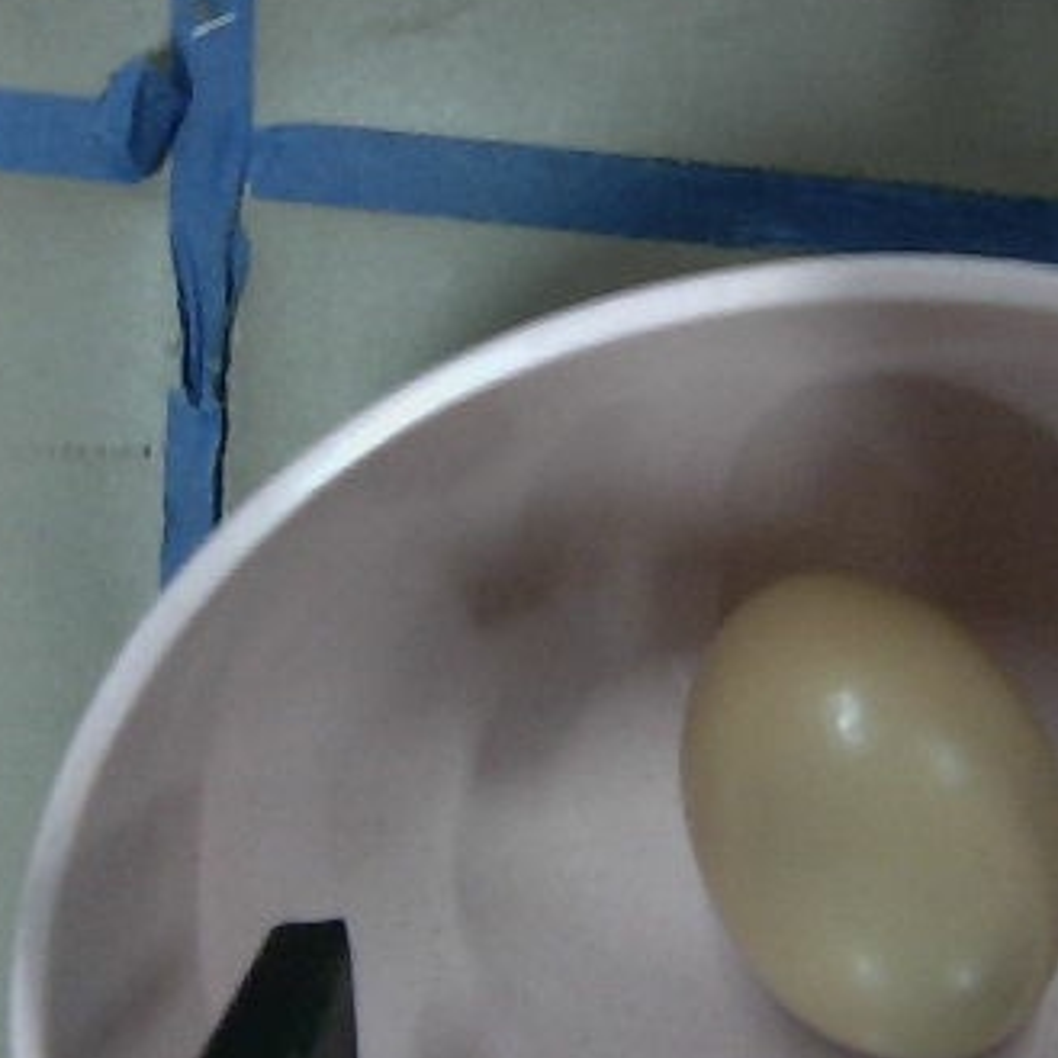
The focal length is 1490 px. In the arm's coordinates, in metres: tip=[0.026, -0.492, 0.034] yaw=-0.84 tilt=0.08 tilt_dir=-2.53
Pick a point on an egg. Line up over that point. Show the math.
Egg: at (869, 770)
Where the gripper would land: (795, 943)
Error right in the picture ≈ 0.008 m
Error up in the picture ≈ 0.020 m
Picture right, in the arm's axes = (cos(yaw), sin(yaw)) = (cos(-0.84), sin(-0.84)) = (0.667, -0.745)
Picture up, in the arm's axes = (-sin(yaw), cos(yaw)) = (0.745, 0.667)
Move = error right × picture right + error up × picture up = 0.008 × (0.667, -0.745) + 0.020 × (0.745, 0.667) = (0.020, 0.007) m
Target = tip + move = (0.026, -0.492) + (0.020, 0.007) = (0.046, -0.485) m
Length of the move = √(0.020² + 0.007²) = 0.021 m
Lined up before moving (within 0.02 m)? 0.021 ≥ 0.02, so no
